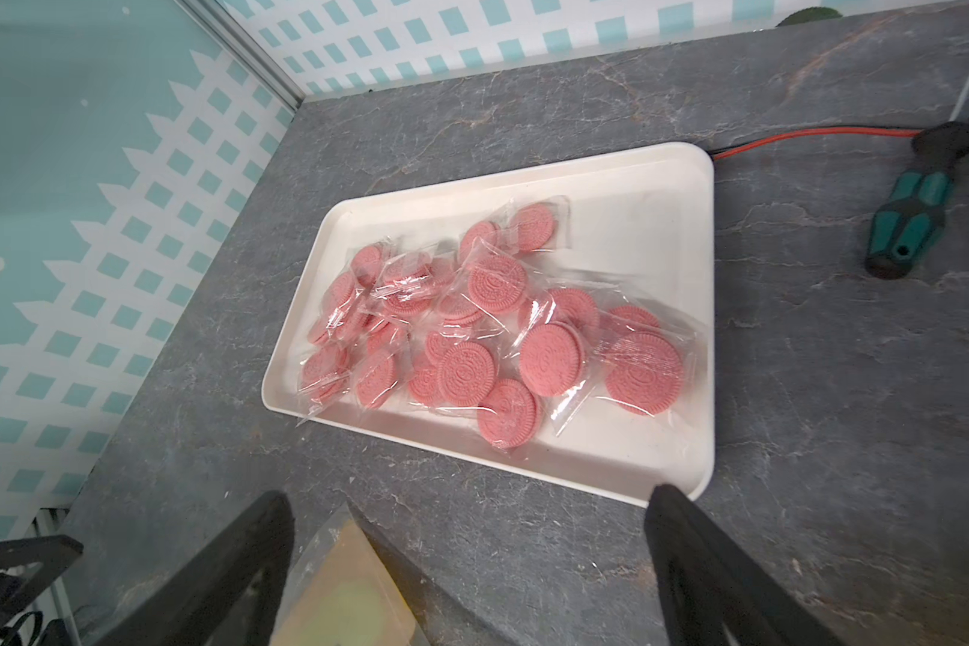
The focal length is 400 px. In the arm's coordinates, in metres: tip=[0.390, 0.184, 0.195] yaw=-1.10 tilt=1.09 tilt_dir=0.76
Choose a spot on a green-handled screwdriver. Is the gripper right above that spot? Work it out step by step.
Green-handled screwdriver: at (921, 205)
Going straight down, the gripper lands at: (618, 545)
Error right in the image ≈ 0.184 m
Error up in the image ≈ 0.140 m
Image right, in the arm's axes = (cos(yaw), sin(yaw)) = (cos(-1.10), sin(-1.10)) = (0.454, -0.891)
Image up, in the arm's axes = (-sin(yaw), cos(yaw)) = (0.891, 0.454)
Move = error right · image right + error up · image up = 0.184 · (0.454, -0.891) + 0.140 · (0.891, 0.454) = (0.208, -0.100) m
Goal = tip + move = (0.390, 0.184) + (0.208, -0.100) = (0.598, 0.084) m
Length of the move = √(0.208² + (-0.100)²) = 0.231 m
Lined up (within 0.02 m)? 0.231 ≥ 0.02, so no
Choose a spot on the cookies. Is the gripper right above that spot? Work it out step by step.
Cookies: at (467, 371)
Going straight down, the gripper lands at: (618, 545)
Error right in the image ≈ -0.081 m
Error up in the image ≈ 0.103 m
Image right, in the arm's axes = (cos(yaw), sin(yaw)) = (cos(-1.10), sin(-1.10)) = (0.454, -0.891)
Image up, in the arm's axes = (-sin(yaw), cos(yaw)) = (0.891, 0.454)
Move = error right · image right + error up · image up = -0.081 · (0.454, -0.891) + 0.103 · (0.891, 0.454) = (0.055, 0.119) m
Goal = tip + move = (0.390, 0.184) + (0.055, 0.119) = (0.445, 0.303) m
Length of the move = √(0.055² + 0.119²) = 0.131 m
Lined up (within 0.02 m)? 0.131 ≥ 0.02, so no
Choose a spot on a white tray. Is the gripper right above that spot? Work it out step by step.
White tray: at (644, 223)
Going straight down, the gripper lands at: (618, 545)
Error right in the image ≈ 0.058 m
Error up in the image ≈ 0.191 m
Image right, in the arm's axes = (cos(yaw), sin(yaw)) = (cos(-1.10), sin(-1.10)) = (0.454, -0.891)
Image up, in the arm's axes = (-sin(yaw), cos(yaw)) = (0.891, 0.454)
Move = error right · image right + error up · image up = 0.058 · (0.454, -0.891) + 0.191 · (0.891, 0.454) = (0.197, 0.035) m
Goal = tip + move = (0.390, 0.184) + (0.197, 0.035) = (0.587, 0.219) m
Length of the move = √(0.197² + 0.035²) = 0.200 m
Lined up (within 0.02 m)? 0.200 ≥ 0.02, so no
